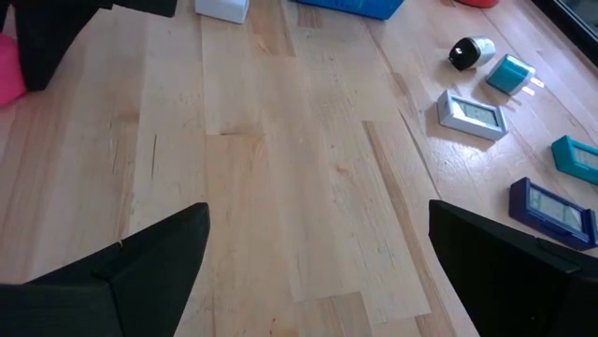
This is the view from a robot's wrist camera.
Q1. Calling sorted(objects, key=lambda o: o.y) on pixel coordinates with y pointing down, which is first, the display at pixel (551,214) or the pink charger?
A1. the pink charger

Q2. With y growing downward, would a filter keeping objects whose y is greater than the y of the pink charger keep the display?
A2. yes

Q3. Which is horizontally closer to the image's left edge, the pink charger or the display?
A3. the pink charger

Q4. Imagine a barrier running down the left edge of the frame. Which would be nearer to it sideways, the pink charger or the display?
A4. the pink charger

